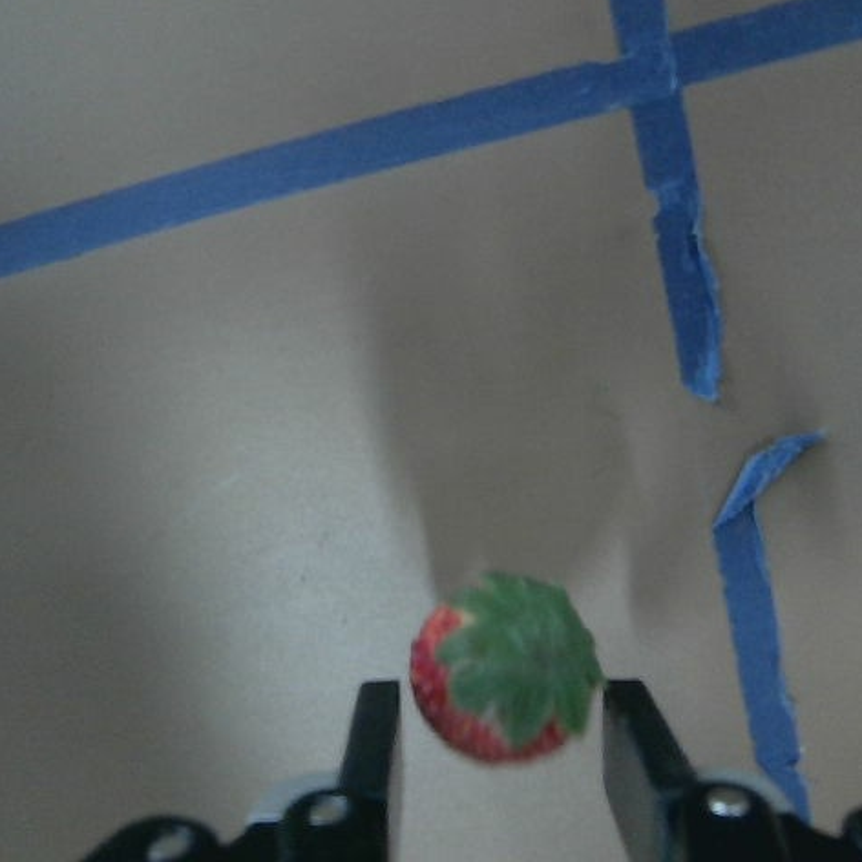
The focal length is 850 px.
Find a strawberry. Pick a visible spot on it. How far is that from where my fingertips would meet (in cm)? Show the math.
Where the fingertips would meet: pixel (501, 731), depth ≈ 16.0 cm
Strawberry: pixel (504, 671), depth ≈ 14.5 cm
Forward = object depth - fingertip depth = 14.5 - 16.0 = -1.5 cm
Right of the fingertips ≈ -0.1 cm
Down from the fingertips ≈ -1.6 cm
Distance = sqrt(forward^2 + right^2 + down^2) = sqrt((-1.5)^2 + (-0.1)^2 + (-1.6)^2) = 2.2 cm
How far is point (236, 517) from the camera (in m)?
0.18
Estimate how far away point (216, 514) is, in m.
0.18
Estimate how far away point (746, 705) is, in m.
0.18
